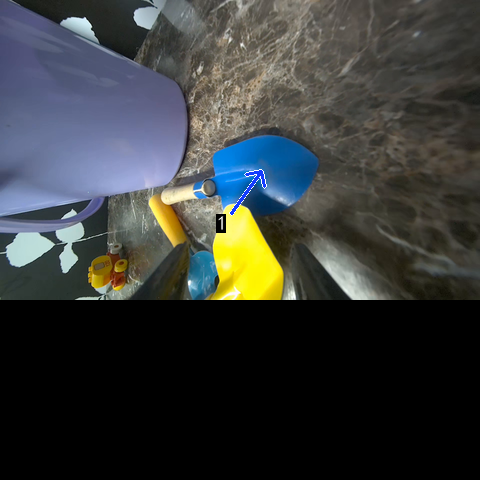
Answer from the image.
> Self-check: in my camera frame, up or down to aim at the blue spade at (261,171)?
Up.
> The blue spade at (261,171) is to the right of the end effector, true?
Yes.
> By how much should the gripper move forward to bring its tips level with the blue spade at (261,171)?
Roughly 5.1 cm.
